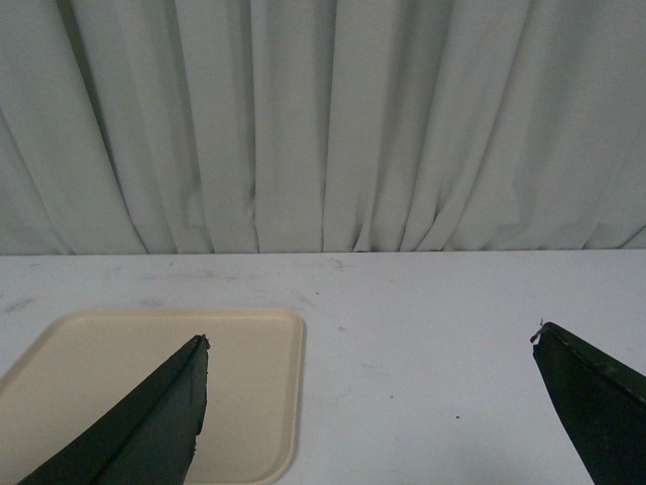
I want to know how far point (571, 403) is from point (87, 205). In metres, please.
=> Just about 0.636 metres.
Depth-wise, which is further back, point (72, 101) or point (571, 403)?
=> That's point (72, 101).
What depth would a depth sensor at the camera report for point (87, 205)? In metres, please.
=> 0.576 metres from the camera.
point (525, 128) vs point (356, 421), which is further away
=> Point (525, 128) lies farther out.
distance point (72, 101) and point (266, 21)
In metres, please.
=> About 0.260 metres, straight-line.
